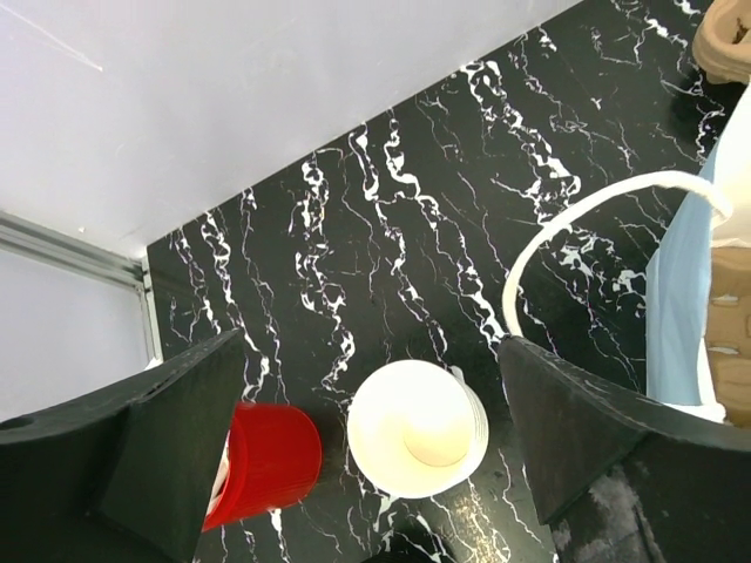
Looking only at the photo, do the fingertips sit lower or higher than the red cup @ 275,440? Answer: higher
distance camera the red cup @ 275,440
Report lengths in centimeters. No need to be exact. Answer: 41
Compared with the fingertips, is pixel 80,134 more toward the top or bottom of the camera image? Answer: top
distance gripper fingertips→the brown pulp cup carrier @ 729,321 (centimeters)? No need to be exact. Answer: 38
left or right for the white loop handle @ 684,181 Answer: right
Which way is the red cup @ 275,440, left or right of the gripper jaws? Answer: left
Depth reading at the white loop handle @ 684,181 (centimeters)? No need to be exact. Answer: 15
